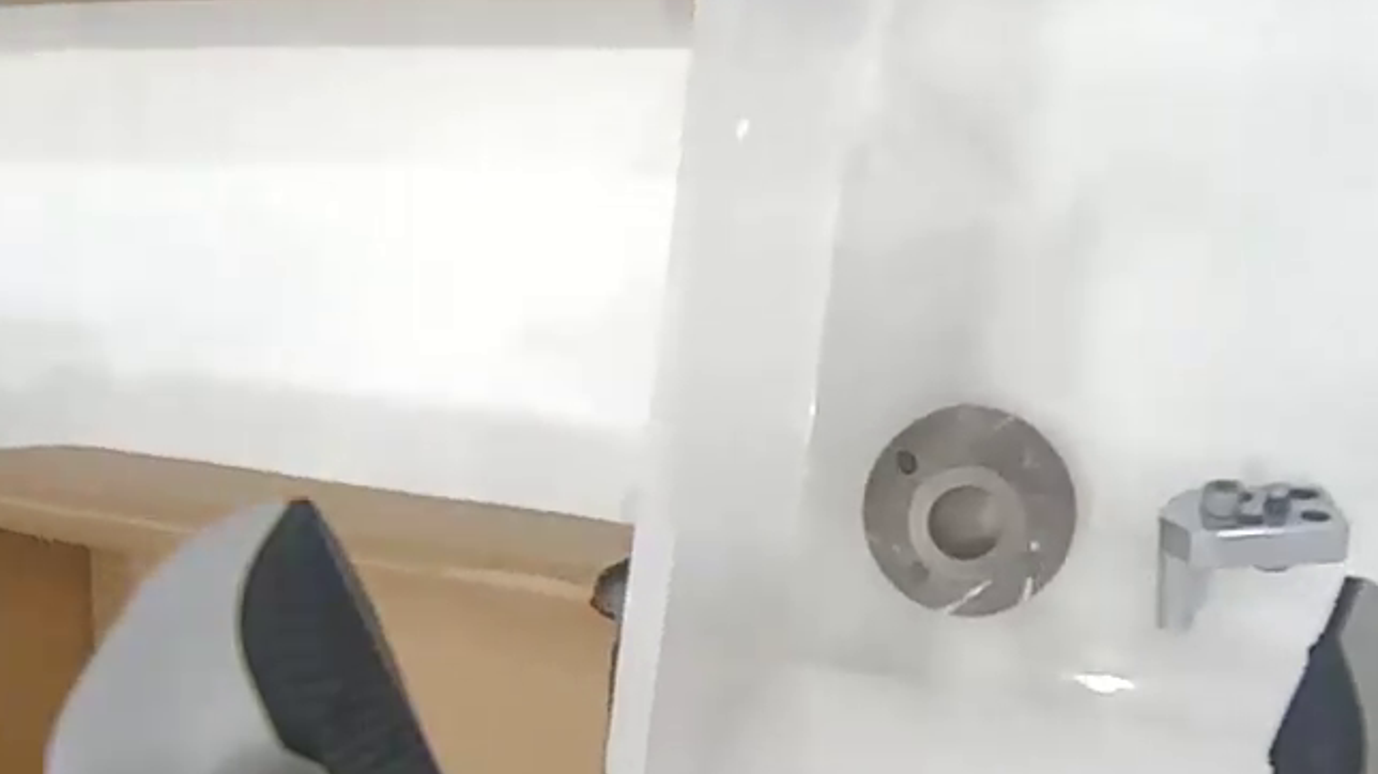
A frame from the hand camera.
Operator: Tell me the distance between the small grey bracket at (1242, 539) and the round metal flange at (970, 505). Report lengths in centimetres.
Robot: 6.5 centimetres
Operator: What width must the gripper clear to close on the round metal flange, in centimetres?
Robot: 5.4 centimetres
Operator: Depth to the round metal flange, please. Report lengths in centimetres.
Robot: 26.7 centimetres
